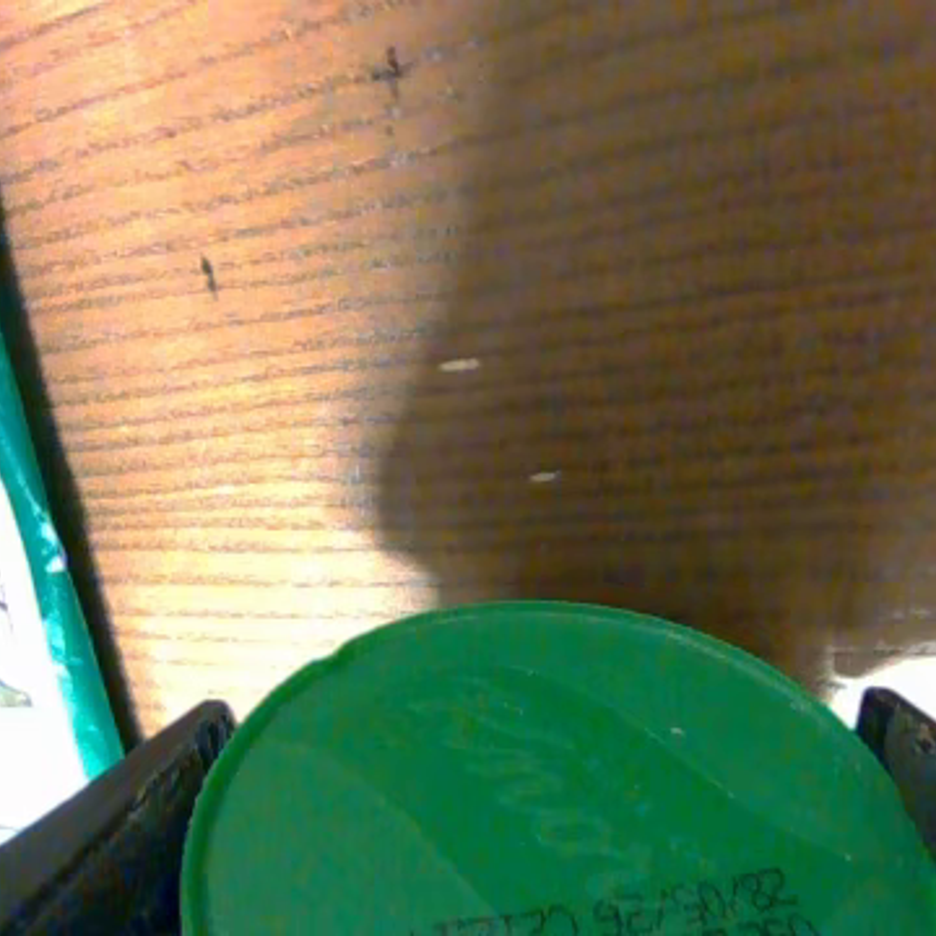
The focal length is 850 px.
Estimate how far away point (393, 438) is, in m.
0.114
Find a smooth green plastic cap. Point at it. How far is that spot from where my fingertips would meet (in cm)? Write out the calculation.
Where the fingertips would meet: at (531, 774), depth: about 9.5 cm
Smooth green plastic cap: at (536, 768), depth: about 7.5 cm
Forward = object depth - fingertip depth = 7.5 - 9.5 = -2.0 cm
Right of the fingertips: about 0.1 cm
Down from the fingertips: about -0.8 cm
Distance = sqrt(forward^2 + right^2 + down^2) = sqrt((-2.0)^2 + 0.1^2 + (-0.8)^2) = 2.2 cm
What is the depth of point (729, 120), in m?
0.089
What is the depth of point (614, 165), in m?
0.094
